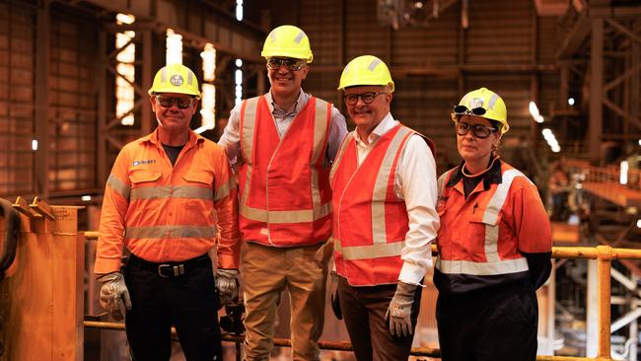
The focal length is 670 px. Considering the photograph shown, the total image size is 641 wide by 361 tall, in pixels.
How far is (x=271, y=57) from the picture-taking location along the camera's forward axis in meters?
3.85

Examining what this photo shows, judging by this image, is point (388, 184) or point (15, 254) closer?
point (388, 184)

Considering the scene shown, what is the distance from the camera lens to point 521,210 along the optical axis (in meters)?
3.22

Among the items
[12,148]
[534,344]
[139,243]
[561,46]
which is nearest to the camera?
[534,344]

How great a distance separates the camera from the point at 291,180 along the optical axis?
3.93 meters

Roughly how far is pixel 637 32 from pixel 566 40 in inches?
97.3

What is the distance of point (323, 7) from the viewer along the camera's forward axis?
30.9 meters

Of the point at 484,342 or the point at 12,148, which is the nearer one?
the point at 484,342

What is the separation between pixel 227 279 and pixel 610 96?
89.3ft

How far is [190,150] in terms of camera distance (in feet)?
13.2

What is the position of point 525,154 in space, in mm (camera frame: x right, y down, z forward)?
(8171, -1044, 26828)

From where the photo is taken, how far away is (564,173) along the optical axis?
21.7 metres

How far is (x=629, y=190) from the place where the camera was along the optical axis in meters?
14.6

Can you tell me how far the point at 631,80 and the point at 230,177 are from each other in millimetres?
21967

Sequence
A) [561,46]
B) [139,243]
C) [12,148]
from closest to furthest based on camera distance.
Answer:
[139,243] → [12,148] → [561,46]

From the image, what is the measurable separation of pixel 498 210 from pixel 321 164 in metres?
1.17

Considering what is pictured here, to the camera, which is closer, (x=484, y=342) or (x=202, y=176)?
(x=484, y=342)

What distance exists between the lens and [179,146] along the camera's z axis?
405 cm

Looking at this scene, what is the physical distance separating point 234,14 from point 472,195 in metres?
23.2

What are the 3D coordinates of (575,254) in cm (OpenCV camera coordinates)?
(150, 44, 396)

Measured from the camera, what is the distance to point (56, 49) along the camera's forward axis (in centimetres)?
1847

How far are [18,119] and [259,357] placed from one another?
1484cm

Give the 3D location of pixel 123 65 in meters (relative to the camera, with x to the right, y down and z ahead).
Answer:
(-6.04, -3.53, 20.62)
